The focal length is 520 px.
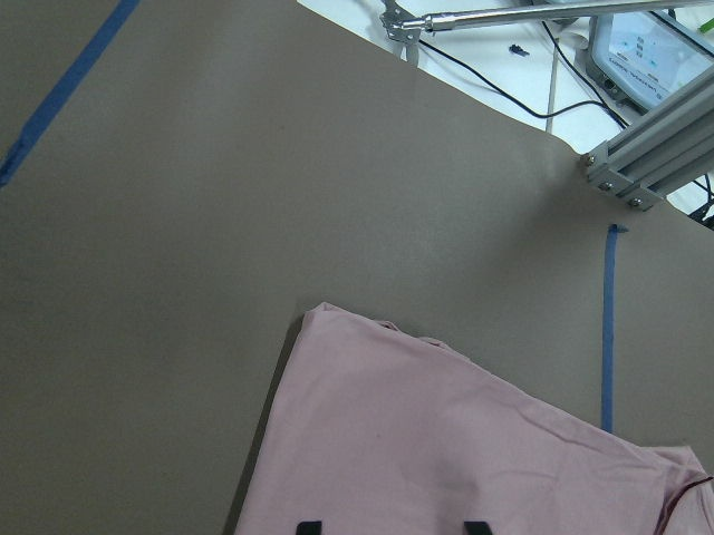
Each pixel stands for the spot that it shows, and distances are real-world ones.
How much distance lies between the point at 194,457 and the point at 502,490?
179 millimetres

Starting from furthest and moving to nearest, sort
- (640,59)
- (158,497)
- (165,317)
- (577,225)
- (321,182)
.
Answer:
1. (640,59)
2. (577,225)
3. (321,182)
4. (165,317)
5. (158,497)

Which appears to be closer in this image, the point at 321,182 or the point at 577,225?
the point at 321,182

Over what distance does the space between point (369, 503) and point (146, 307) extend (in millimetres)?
156

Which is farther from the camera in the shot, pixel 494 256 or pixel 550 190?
pixel 550 190

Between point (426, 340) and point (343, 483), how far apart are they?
0.10m

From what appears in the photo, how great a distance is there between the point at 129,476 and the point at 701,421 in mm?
395

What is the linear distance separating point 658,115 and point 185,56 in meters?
0.34

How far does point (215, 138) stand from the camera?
12.70 inches

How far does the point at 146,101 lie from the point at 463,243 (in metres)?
0.23

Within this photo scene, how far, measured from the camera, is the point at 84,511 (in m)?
0.23

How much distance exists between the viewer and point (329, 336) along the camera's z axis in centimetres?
30.1

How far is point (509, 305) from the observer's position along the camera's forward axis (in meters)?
0.36

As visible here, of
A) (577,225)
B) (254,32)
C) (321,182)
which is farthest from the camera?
(577,225)

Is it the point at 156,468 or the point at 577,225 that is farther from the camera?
the point at 577,225

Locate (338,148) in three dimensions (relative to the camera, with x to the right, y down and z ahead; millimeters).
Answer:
(-13, -84, 357)

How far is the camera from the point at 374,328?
0.32 metres

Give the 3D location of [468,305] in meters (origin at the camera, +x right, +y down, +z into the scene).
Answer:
(0.074, 0.024, 0.350)

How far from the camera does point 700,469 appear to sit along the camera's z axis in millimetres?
372

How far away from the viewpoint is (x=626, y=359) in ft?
1.27

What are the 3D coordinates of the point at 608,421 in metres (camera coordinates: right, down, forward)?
(0.173, 0.105, 0.358)

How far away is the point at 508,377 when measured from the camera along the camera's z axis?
0.34 m

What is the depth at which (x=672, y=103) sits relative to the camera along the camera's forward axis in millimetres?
367
